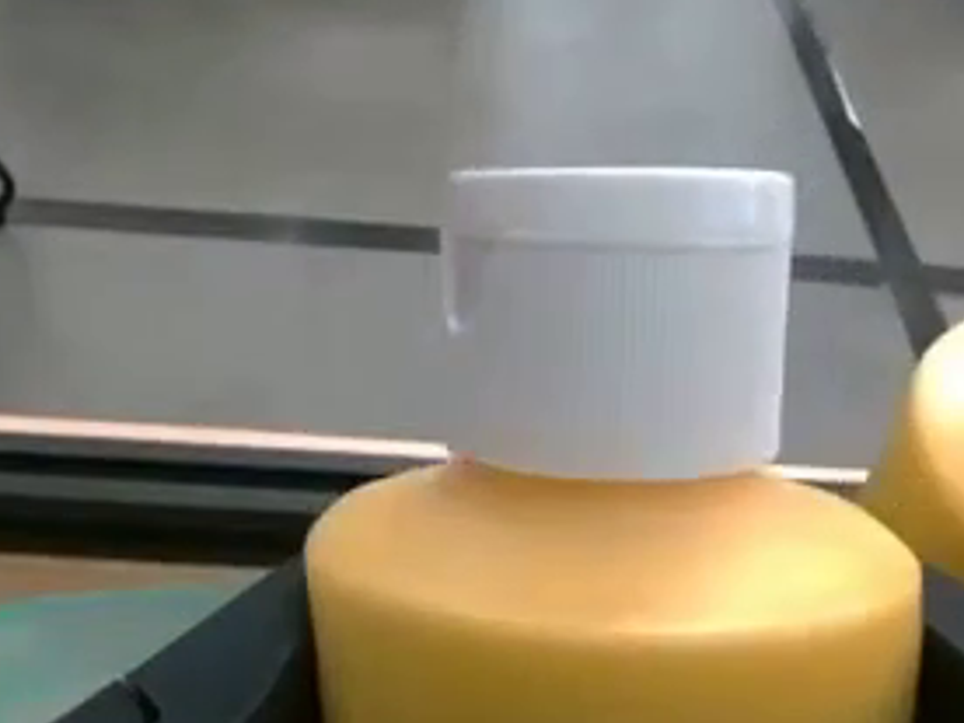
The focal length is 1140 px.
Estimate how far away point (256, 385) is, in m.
1.525
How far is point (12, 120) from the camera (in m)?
1.954
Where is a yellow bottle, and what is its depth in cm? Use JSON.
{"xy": [619, 612], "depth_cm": 7.3}
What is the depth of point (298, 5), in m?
2.392
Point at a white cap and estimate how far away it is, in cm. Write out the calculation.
Position in the image: (619, 263)
Opposite edges: (448, 323), (784, 323)
Apparent span = 784 - 448 = 336 px
Actual span ≈ 2.5 cm
Distance from the camera = focal length × actual span / apparent span = 1140 × 2.5 / 336 = 8.5 cm
